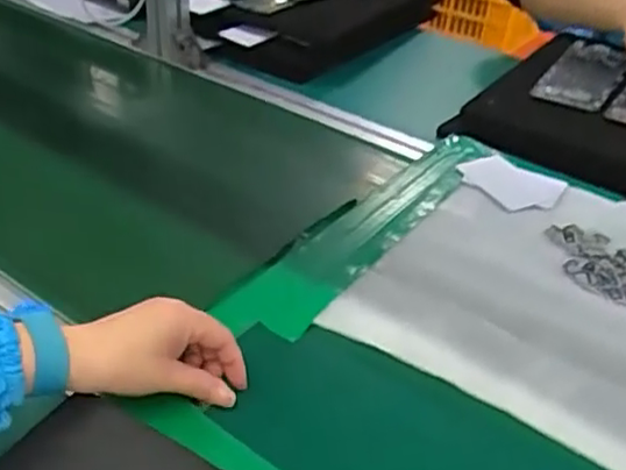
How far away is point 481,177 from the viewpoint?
716 millimetres

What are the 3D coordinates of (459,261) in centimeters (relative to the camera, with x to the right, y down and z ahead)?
(11.6, 2.1, 59.9)

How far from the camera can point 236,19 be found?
0.949 meters

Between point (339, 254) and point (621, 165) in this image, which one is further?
point (621, 165)

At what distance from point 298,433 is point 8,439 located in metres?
0.184

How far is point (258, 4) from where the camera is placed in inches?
37.82

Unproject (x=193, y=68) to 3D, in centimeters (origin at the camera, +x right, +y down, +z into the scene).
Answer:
(-15.6, -21.7, 94.9)

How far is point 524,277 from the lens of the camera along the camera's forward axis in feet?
1.948

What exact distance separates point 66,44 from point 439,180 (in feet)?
2.189

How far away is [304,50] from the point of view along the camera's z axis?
934 mm

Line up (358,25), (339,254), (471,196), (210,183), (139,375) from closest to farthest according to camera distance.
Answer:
1. (139,375)
2. (339,254)
3. (471,196)
4. (210,183)
5. (358,25)

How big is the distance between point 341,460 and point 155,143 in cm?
49.3

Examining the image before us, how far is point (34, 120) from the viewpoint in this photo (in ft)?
3.031

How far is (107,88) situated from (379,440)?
0.686 metres

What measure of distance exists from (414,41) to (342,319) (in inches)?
22.58

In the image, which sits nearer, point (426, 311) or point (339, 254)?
point (426, 311)

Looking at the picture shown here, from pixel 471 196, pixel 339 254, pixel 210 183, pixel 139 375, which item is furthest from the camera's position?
pixel 210 183

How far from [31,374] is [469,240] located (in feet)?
1.211

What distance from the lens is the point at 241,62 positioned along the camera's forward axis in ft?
3.090

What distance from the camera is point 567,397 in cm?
50.9

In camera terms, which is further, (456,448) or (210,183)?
(210,183)

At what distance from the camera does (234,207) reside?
78.4cm

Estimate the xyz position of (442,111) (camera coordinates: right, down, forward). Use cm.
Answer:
(16.0, -15.4, 94.3)
